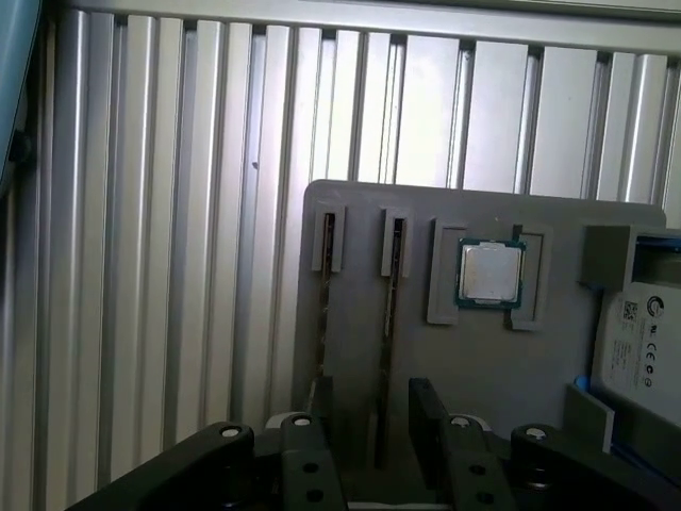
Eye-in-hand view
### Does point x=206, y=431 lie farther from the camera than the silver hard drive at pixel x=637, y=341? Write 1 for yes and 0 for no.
0

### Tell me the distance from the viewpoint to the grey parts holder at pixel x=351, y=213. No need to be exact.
0.23 m

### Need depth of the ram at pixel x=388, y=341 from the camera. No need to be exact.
0.24 m

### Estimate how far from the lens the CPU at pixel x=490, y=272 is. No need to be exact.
0.23 m

